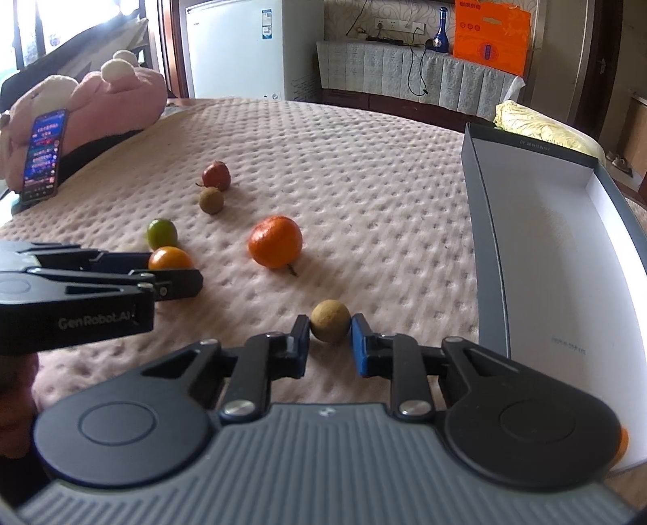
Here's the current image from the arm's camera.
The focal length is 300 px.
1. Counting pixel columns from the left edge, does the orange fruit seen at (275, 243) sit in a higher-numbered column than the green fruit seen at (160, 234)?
yes
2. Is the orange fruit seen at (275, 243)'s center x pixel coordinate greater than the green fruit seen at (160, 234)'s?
yes
